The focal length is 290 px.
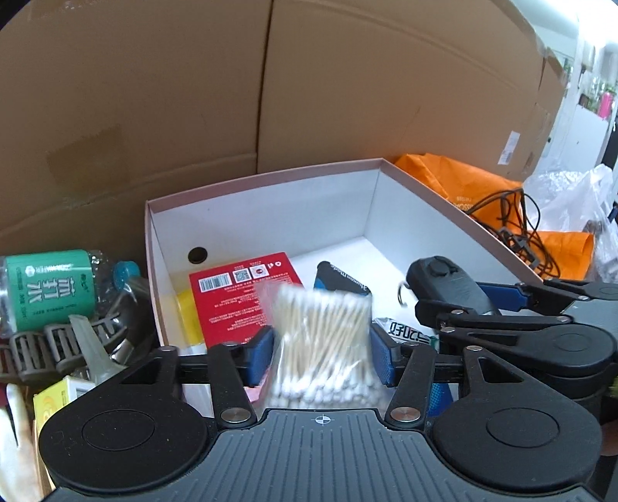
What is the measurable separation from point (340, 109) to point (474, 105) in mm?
277

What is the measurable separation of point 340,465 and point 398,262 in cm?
32.3

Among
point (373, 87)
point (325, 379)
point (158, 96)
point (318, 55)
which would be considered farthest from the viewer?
point (373, 87)

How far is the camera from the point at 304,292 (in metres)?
0.15

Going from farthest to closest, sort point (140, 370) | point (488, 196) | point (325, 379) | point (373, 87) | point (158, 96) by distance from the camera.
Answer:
point (488, 196) > point (373, 87) > point (158, 96) > point (325, 379) > point (140, 370)

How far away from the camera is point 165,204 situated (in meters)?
0.22

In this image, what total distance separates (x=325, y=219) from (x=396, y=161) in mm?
123

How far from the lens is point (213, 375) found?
7.7 cm

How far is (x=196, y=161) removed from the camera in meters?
0.23

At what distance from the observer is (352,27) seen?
8.44 inches

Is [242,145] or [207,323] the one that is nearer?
[207,323]

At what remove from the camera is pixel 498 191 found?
1.325ft

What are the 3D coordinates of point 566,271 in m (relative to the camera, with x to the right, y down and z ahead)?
(0.431, 0.017, 0.372)

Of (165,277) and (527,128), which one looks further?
(527,128)

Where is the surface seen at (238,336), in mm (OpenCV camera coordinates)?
(-66, 60, 219)

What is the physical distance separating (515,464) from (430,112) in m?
0.41

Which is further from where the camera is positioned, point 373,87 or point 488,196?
point 488,196

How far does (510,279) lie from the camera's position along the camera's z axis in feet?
0.72

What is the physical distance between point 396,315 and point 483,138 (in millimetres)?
396

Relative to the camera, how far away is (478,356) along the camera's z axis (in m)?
0.09

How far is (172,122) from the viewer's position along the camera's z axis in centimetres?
19.5

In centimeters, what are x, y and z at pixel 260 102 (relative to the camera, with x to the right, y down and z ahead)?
(-5.5, -14.5, 23.0)

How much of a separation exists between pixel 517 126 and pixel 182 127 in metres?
0.68
